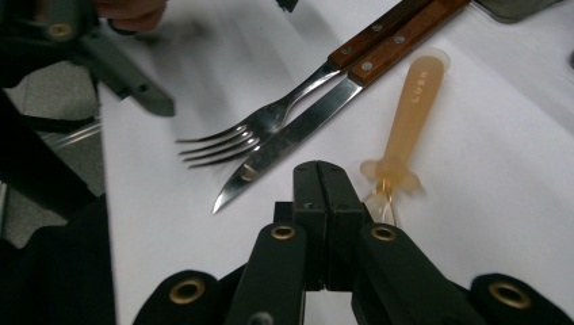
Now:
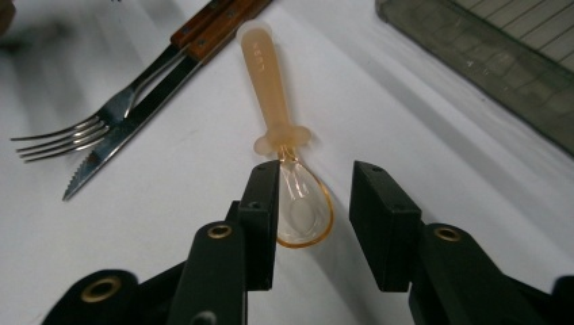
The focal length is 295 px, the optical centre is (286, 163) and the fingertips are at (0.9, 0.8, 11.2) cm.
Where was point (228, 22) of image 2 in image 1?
[396, 48]
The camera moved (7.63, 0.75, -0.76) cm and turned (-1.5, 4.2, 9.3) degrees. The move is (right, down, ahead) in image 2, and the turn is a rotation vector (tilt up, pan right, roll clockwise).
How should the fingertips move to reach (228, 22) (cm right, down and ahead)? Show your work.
Same point in image 1: (396, 48)
Lens distortion: small
With the camera's turn undone = (396, 48) rotated by (1.5, -4.2, -9.3) degrees = (353, 27)
Disparity in x = 353 - 228 = 125 px
Pixels from centre = 353 - 286 = 67 px
Depth = (focal length * move right - pixels from centre * move ahead) / disparity = (295 * 7.63 - 67 * (-0.76)) / 125 = (2250.85 - (-50.92)) / 125 = 2301.77 / 125 = 18.4 cm
Right of the camera = (x - centre x) * depth / focal length = (228 - 286) * 18.4 / 295 = -3.6 cm
Down from the camera = (y - centre y) * depth / focal length = (22 - 163) * 18.4 / 295 = -8.8 cm
Offset = (right, down, depth) - fingertips = (-3.6, -8.8, 18.4) - (0.9, 0.8, 11.2) = (-4.5, -9.6, 7.2) cm
If I closed now, would that point be between the fingertips? no
